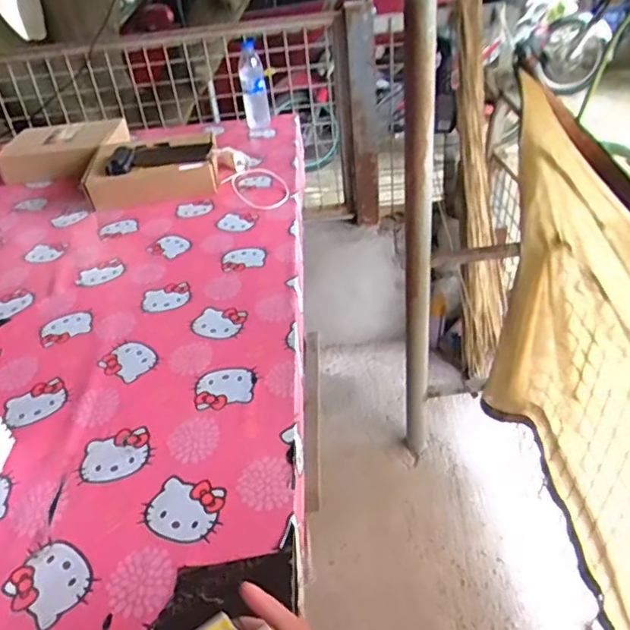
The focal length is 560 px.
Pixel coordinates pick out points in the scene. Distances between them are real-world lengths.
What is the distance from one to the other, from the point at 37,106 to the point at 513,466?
1.791 metres

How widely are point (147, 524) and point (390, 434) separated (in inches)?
50.79

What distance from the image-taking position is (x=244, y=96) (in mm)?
1577

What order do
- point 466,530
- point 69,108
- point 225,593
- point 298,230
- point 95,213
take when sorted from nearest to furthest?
point 225,593
point 298,230
point 95,213
point 466,530
point 69,108

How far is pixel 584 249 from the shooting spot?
1248 mm

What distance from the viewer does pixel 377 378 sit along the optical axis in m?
1.989

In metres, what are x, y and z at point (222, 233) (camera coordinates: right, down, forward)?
(-0.180, -0.159, 1.091)

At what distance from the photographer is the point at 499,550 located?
4.946 ft

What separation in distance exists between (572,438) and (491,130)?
973 millimetres

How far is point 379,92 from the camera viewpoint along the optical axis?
169.0 cm

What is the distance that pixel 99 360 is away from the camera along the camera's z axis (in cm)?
81.3

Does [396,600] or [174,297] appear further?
[396,600]

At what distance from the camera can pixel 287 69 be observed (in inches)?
65.45

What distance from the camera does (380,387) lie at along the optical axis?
1.971 m

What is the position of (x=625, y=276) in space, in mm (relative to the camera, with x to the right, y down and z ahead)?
(578, -71, 1042)

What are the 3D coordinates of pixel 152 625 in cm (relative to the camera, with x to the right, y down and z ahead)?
(-14.6, 28.0, 50.6)

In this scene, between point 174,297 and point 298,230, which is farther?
point 298,230

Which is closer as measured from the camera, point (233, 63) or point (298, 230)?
point (298, 230)

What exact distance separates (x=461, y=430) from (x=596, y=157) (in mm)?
965

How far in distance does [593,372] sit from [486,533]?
57.2 cm

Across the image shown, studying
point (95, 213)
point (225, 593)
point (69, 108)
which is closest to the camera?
point (225, 593)

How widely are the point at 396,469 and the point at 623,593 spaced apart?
26.73 inches

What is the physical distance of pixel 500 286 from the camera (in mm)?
1778
